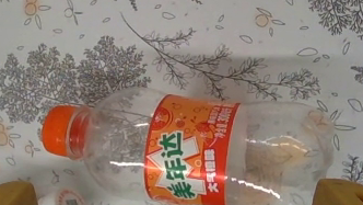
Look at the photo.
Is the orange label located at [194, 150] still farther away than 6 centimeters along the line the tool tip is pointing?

Yes

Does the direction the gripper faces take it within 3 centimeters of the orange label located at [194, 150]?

No

